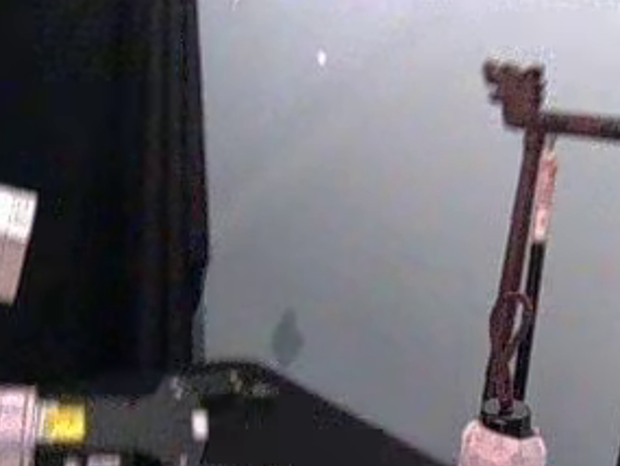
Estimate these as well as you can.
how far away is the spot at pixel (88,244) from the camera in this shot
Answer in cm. about 114.8 cm
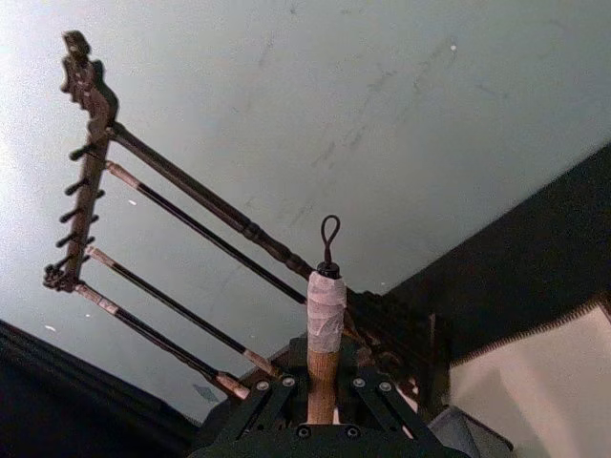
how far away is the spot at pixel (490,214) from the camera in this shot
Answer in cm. about 39.7 cm
